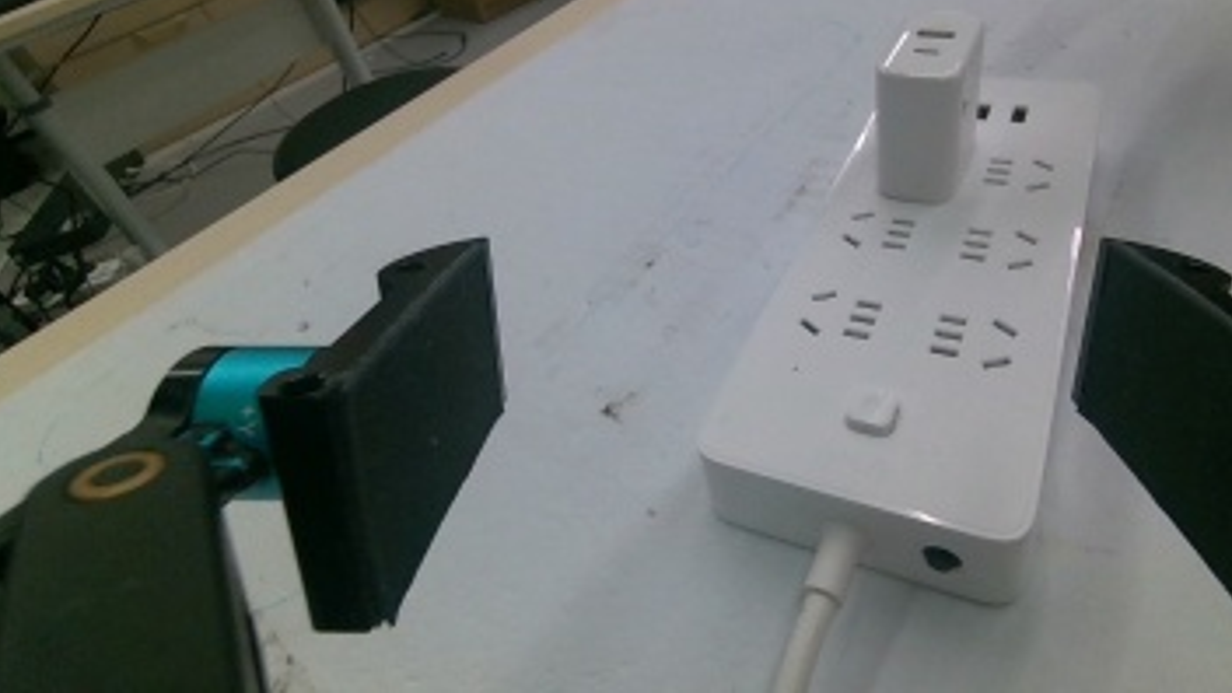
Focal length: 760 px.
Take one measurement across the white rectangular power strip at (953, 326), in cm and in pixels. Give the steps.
Real size ≈ 8.3 cm
Endpoints: (781, 288), (1061, 350)
Apparent size = sqrt((1061 - 781)^2 + (350 - 288)^2) = 287 px
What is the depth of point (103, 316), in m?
0.36
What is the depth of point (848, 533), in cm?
18.8
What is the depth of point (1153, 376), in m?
0.09
